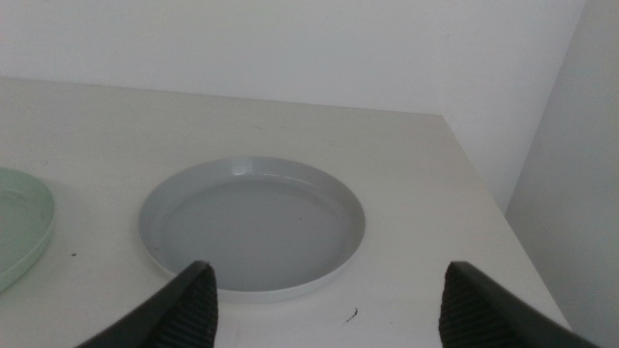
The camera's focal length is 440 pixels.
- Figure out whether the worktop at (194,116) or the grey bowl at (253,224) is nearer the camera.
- the grey bowl
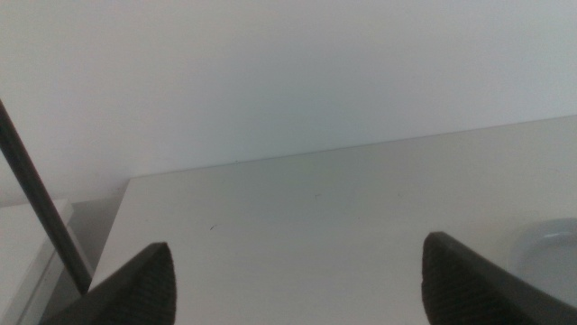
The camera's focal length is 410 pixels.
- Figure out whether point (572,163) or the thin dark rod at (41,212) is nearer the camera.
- the thin dark rod at (41,212)
